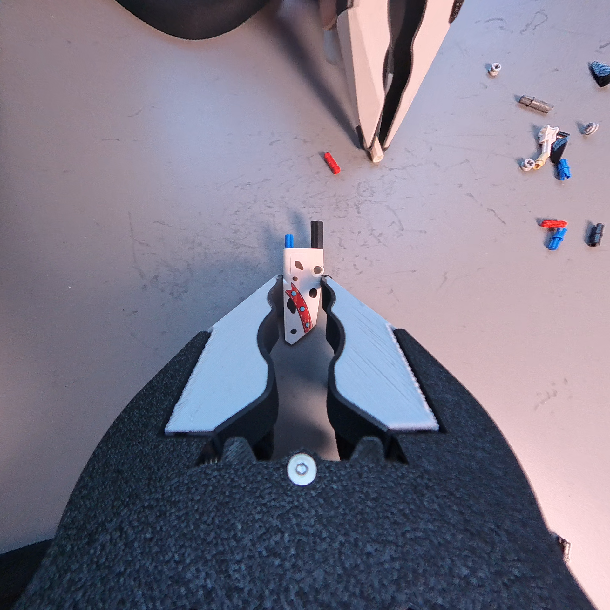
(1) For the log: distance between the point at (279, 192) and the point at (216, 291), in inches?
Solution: 3.0 inches
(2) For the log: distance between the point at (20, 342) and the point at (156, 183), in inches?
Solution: 4.6 inches
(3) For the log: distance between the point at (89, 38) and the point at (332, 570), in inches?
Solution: 12.1 inches
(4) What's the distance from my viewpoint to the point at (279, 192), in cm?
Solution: 16.8 centimeters
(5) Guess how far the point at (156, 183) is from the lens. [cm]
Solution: 16.3 centimeters
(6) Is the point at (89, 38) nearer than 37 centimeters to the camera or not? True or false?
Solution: True
